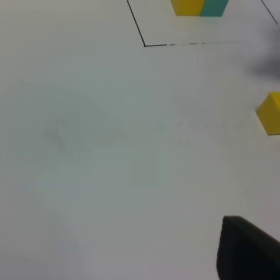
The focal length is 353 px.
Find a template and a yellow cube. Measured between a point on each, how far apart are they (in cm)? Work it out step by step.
Template: pixel (146, 43), depth ≈ 51.4 cm
Yellow cube: pixel (271, 112), depth ≈ 43.1 cm
Difference across the image ≈ 17.6 cm
Depth difference = 51.4 - 43.1 = 8.3 cm
Distance = √(difference across the image² + depth difference²) = √(17.6² + 8.3²) = 19.5 cm
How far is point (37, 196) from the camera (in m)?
0.37
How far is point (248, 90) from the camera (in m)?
0.48
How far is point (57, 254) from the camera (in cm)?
33.6
